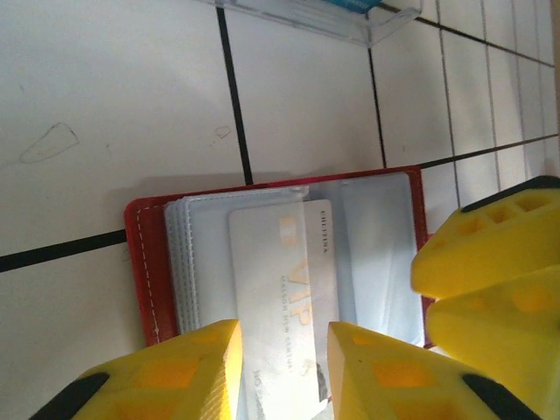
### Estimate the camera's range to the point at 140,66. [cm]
Its depth is about 11 cm.

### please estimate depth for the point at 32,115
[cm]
That's 9 cm.

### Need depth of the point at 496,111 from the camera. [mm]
Looks like 338 mm.

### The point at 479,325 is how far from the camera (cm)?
10 cm or so.

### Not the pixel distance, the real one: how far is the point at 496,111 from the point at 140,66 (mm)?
~348 mm

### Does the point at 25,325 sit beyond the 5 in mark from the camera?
No

